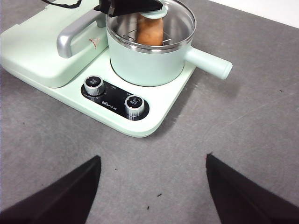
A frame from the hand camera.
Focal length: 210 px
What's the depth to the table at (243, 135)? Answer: The camera is 0.415 m from the table at (243, 135).
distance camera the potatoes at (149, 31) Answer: Estimated at 0.361 m.
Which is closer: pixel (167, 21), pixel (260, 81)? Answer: Pixel (167, 21) is closest.
